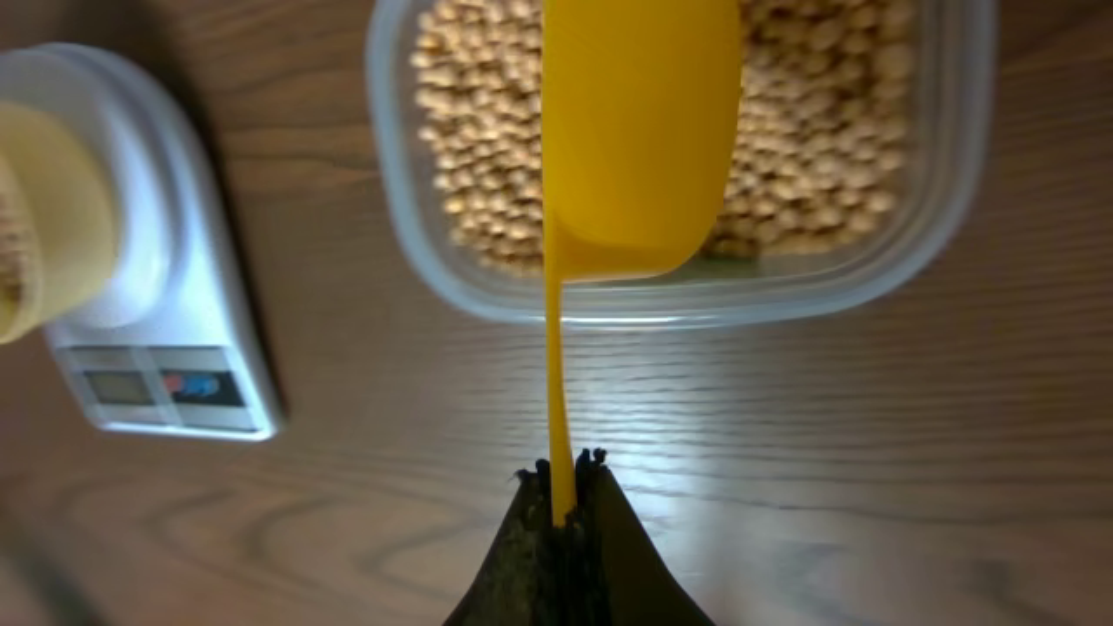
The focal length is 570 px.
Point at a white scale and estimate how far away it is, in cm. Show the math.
Location: (157, 346)
Opposite edges: (71, 45), (181, 435)
Size in pixels = sqrt((181 - 71)^2 + (435 - 45)^2) = 405 px
Physical size ≈ 21.7 cm
Depth = focal length * physical size / size in pixels = 570 * 21.7 / 405 = 30.5 cm
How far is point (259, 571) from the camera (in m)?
0.380
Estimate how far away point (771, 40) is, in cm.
15.7
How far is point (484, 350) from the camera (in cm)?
27.1
